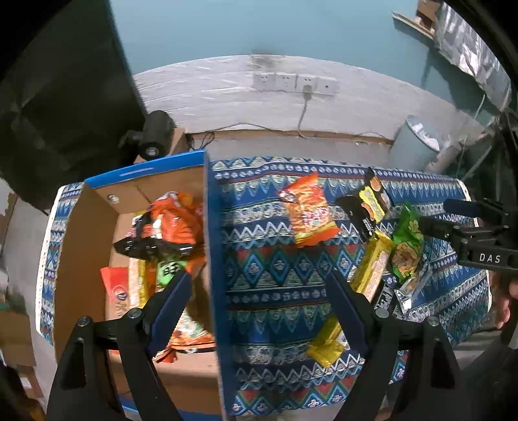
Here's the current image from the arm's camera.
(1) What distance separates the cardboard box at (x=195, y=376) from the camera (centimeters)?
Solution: 20.0 cm
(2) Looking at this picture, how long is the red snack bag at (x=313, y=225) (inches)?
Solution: 3.6 in
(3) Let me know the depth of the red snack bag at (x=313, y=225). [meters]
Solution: 0.259 m
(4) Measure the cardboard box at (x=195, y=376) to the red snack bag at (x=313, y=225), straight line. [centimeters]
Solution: 27.0 cm
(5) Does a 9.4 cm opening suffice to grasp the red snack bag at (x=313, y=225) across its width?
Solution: Yes
